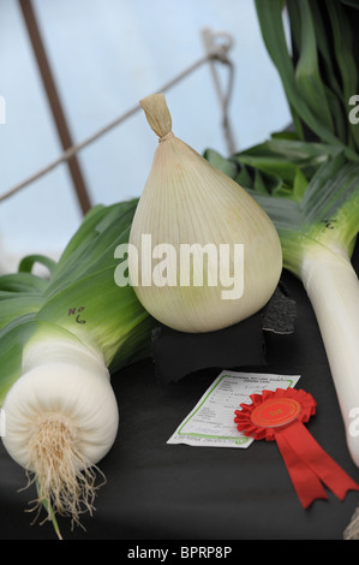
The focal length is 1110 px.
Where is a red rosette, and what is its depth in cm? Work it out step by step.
Pixel: (280, 405)
Edge pixels: (237, 424), (312, 398)
Size in the image = √((312 − 237)² + (424 − 398)²) = 79 px
Real size ≈ 10.5 cm
Distance from the camera = focal length × real size / size in the image = 1110 × 10.5 / 79 = 147.5 cm
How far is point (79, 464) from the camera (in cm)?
141.3
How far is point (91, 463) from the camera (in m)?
1.44
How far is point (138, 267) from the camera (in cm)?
150.4
